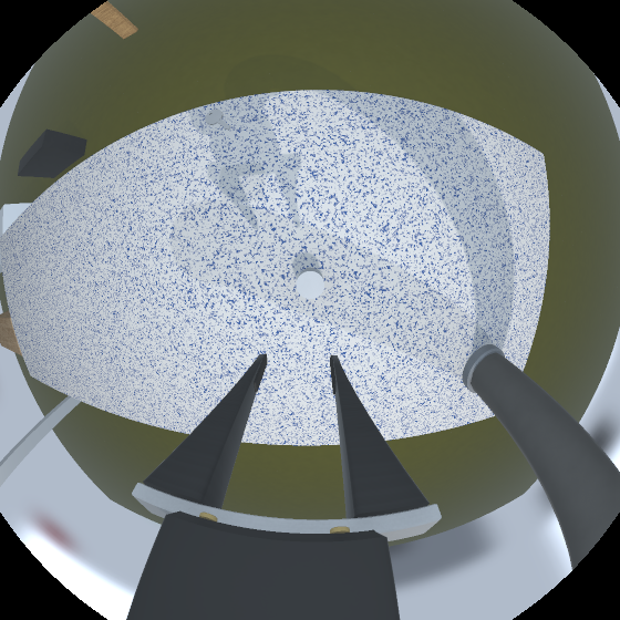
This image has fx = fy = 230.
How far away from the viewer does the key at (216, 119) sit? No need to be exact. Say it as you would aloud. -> twenty-one centimetres
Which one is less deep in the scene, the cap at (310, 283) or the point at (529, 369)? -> the cap at (310, 283)
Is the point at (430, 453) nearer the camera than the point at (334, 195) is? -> no
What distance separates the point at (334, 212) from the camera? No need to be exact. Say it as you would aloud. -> twenty-six centimetres
